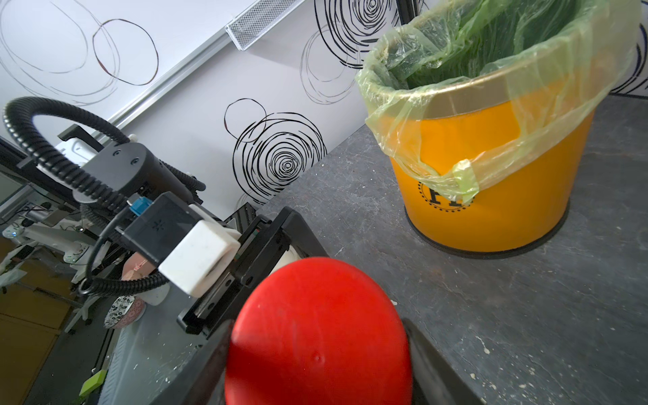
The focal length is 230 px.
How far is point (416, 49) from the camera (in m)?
0.302
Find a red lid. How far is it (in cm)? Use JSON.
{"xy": [318, 345], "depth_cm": 7.4}
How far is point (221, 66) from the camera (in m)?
0.586
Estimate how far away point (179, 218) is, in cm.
11.8
